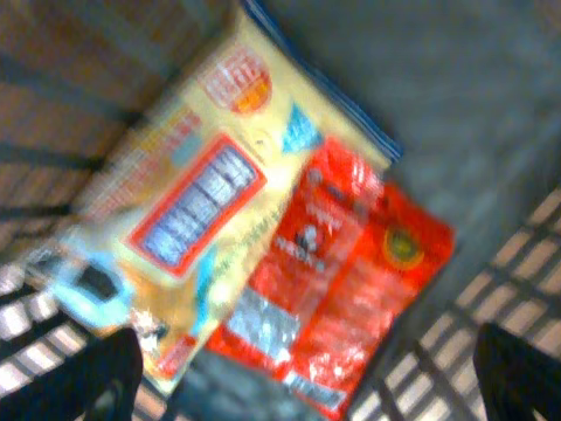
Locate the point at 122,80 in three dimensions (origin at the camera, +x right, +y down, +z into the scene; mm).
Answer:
(-80, -67, 200)

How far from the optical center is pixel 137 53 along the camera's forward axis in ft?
0.636

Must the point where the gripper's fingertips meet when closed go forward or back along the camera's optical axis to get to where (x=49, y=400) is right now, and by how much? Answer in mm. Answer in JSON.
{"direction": "back", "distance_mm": 29}

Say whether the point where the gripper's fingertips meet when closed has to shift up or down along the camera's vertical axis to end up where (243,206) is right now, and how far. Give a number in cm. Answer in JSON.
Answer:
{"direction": "up", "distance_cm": 3.6}

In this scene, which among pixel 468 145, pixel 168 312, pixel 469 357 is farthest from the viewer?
pixel 468 145

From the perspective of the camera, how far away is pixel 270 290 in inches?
9.54

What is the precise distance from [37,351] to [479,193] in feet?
0.993

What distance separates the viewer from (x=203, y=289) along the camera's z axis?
24.5cm

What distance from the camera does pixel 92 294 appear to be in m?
0.219

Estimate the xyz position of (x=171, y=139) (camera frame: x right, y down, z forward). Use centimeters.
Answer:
(-6.1, -4.0, 21.9)

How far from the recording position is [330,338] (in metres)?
0.238

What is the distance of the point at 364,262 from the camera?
9.29 inches

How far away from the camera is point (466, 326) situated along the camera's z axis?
8.76 inches

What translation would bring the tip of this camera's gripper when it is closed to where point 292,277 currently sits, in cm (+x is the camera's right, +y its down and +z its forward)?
(0.1, 0.9, 14.5)

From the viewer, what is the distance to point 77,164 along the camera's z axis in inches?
8.72

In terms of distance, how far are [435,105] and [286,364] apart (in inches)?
7.83

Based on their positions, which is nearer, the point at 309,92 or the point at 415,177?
the point at 309,92

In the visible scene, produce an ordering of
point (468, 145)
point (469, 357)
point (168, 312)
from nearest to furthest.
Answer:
point (469, 357)
point (168, 312)
point (468, 145)

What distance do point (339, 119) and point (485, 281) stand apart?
0.461 ft

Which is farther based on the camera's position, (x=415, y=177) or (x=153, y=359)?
(x=415, y=177)

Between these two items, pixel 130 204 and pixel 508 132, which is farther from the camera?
pixel 508 132

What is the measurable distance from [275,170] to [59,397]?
186 mm

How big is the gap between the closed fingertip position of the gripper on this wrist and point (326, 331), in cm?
15.0

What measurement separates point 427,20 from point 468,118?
0.072 meters

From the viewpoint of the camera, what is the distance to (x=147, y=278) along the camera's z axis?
0.734 feet

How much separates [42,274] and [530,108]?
32.0 centimetres

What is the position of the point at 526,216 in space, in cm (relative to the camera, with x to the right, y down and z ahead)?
(16.5, 0.4, 24.1)
